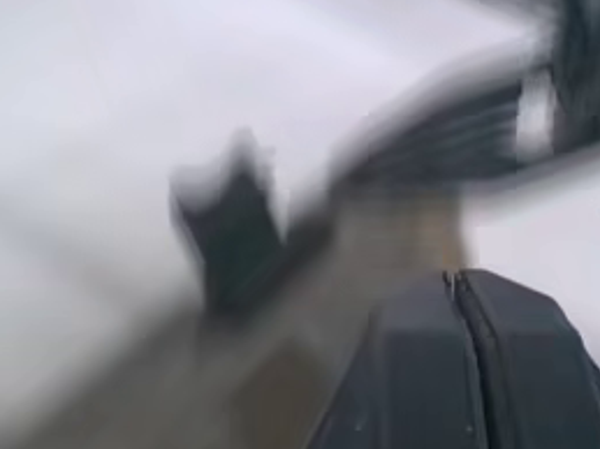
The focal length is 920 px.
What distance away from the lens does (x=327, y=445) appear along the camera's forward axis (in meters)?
0.07

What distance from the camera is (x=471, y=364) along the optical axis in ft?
0.23

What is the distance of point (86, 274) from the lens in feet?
0.99

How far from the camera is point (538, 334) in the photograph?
0.07m

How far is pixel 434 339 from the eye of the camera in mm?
75

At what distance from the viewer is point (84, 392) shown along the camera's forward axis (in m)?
0.26

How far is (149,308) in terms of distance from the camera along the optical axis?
29.2cm
